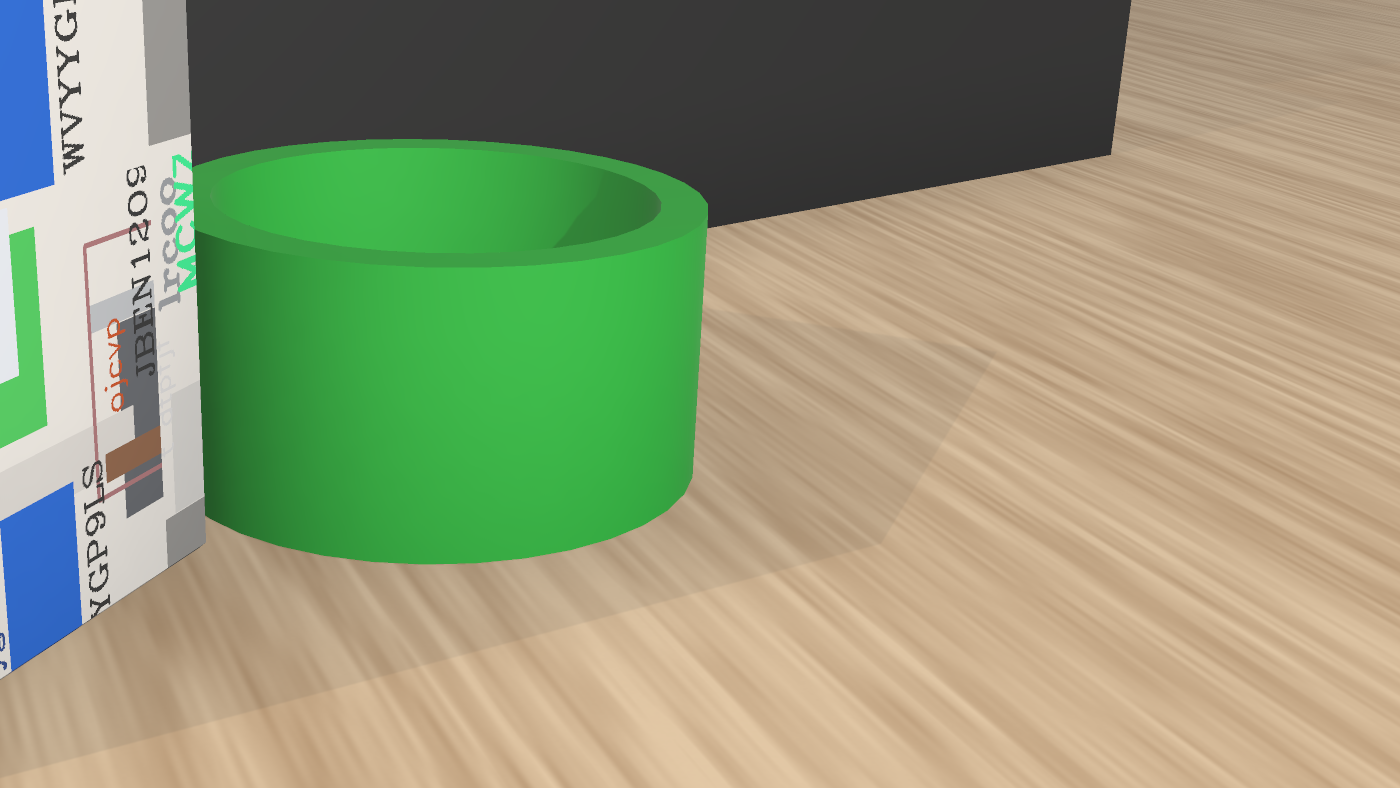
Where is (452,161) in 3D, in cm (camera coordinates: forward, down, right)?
(34.6, -4.4, -4.7)

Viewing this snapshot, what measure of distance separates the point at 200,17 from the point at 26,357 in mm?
156

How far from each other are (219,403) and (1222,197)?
14.82 inches

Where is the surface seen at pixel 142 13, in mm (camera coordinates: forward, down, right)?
(247, -52, -76)

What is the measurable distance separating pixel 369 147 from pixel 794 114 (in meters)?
0.189

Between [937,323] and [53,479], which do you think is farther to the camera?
[937,323]

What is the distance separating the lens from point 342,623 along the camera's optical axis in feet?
0.860

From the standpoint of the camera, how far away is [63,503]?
0.247 meters

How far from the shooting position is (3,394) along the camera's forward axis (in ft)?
0.759

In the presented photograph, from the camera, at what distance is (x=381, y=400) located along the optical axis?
0.896 ft

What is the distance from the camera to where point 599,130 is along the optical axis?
45.7cm

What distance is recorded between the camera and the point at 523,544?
0.286 metres

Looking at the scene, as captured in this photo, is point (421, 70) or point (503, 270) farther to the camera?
point (421, 70)

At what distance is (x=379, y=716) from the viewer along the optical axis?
23.8 centimetres

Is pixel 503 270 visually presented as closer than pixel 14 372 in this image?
No

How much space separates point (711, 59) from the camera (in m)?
0.477

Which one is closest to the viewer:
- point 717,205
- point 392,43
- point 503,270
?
point 503,270

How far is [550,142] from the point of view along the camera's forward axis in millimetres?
447

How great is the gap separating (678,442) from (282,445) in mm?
67

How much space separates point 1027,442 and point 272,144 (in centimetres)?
17.4

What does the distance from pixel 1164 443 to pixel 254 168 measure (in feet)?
0.590

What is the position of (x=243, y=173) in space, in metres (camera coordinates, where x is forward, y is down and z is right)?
(0.320, -0.039, -0.081)

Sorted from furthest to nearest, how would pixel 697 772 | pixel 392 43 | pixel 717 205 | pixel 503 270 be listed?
1. pixel 717 205
2. pixel 392 43
3. pixel 503 270
4. pixel 697 772
